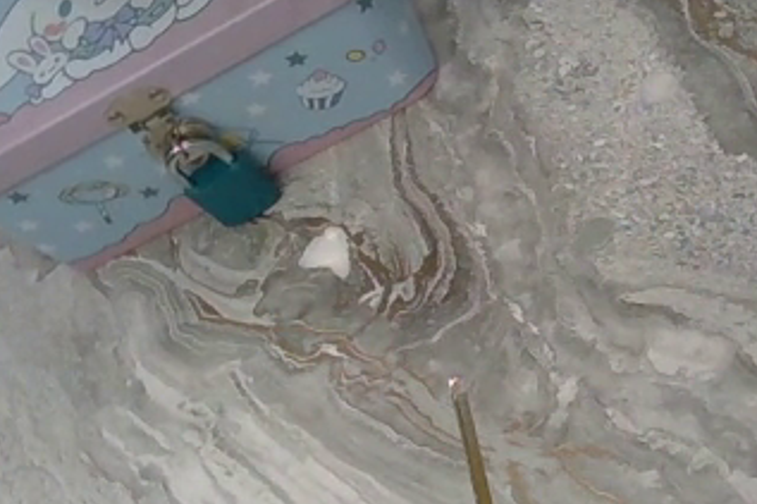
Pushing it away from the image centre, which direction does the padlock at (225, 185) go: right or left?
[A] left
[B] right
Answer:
A
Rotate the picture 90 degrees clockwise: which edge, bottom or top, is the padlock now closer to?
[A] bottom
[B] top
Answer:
B
